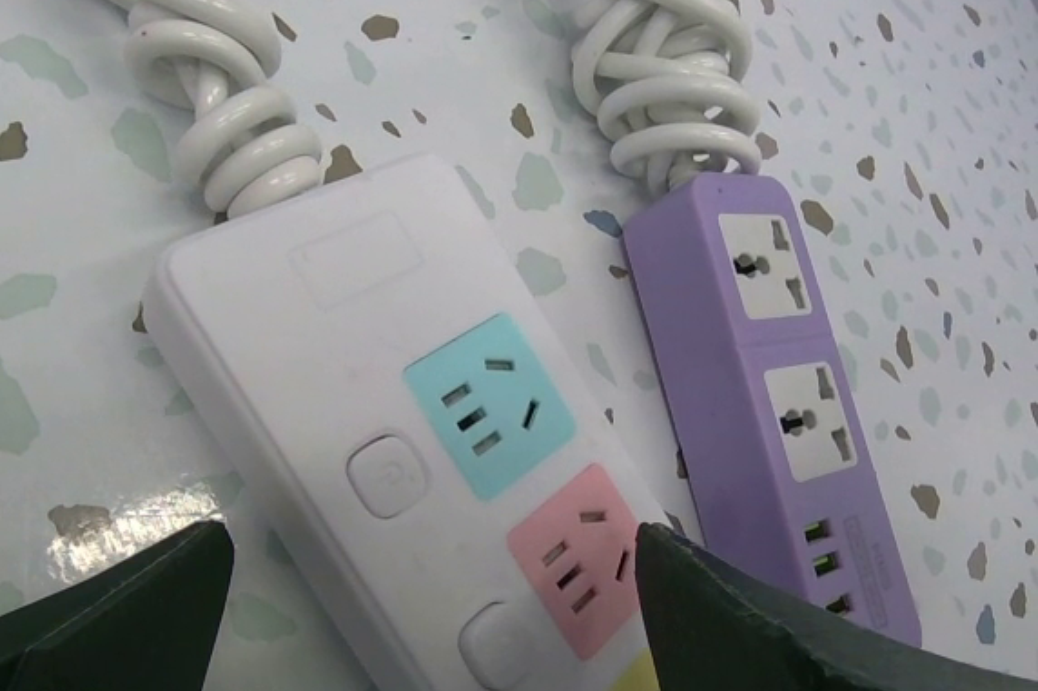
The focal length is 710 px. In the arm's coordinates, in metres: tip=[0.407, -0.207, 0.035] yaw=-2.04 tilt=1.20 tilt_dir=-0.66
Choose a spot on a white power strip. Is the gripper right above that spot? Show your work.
White power strip: pixel (351, 332)
Where the gripper would land: (429, 537)
Offset right in the image ~ -0.023 m
Offset up in the image ~ 0.039 m
Image right, in the arm's axes = (cos(yaw), sin(yaw)) = (cos(-2.04), sin(-2.04)) = (-0.452, -0.892)
Image up, in the arm's axes = (-sin(yaw), cos(yaw)) = (0.892, -0.452)
Move = offset right * image right + offset up * image up = -0.023 * (-0.452, -0.892) + 0.039 * (0.892, -0.452) = (0.045, 0.003) m
Goal = tip + move = (0.407, -0.207) + (0.045, 0.003) = (0.452, -0.204) m
Length of the move = sqrt(0.045**2 + 0.003**2) = 0.045 m
Lined up (within 0.02 m)? 0.045 >= 0.02, so no
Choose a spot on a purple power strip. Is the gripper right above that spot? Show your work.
Purple power strip: pixel (810, 534)
Where the gripper would land: (429, 537)
Offset right in the image ~ 0.122 m
Offset up in the image ~ 0.009 m
Image right, in the arm's axes = (cos(yaw), sin(yaw)) = (cos(-2.04), sin(-2.04)) = (-0.452, -0.892)
Image up, in the arm's axes = (-sin(yaw), cos(yaw)) = (0.892, -0.452)
Move = offset right * image right + offset up * image up = 0.122 * (-0.452, -0.892) + 0.009 * (0.892, -0.452) = (-0.047, -0.113) m
Goal = tip + move = (0.407, -0.207) + (-0.047, -0.113) = (0.360, -0.320) m
Length of the move = sqrt((-0.047)**2 + (-0.113)**2) = 0.122 m
Lined up (within 0.02 m)? 0.122 >= 0.02, so no
